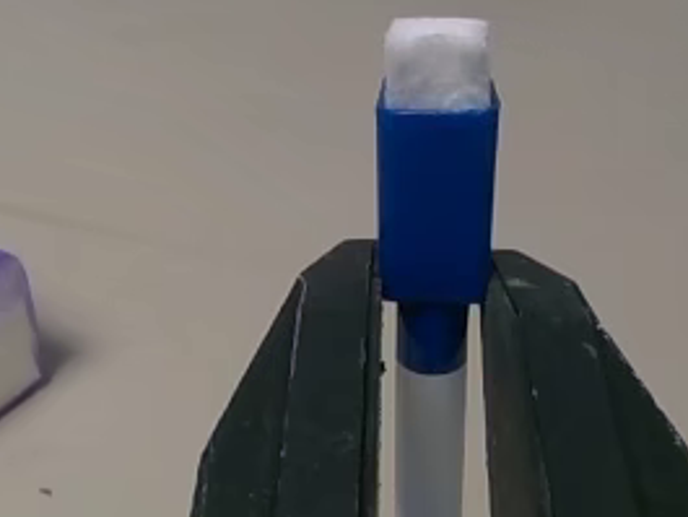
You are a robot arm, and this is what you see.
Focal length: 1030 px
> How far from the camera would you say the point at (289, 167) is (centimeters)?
Approximately 55 cm.
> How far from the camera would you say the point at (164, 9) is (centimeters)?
Approximately 73 cm.
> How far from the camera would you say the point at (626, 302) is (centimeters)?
Approximately 46 cm.
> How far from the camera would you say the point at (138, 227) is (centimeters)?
Approximately 50 cm.
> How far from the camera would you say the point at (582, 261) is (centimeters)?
Approximately 49 cm.
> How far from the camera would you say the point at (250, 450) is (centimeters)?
Approximately 9 cm.
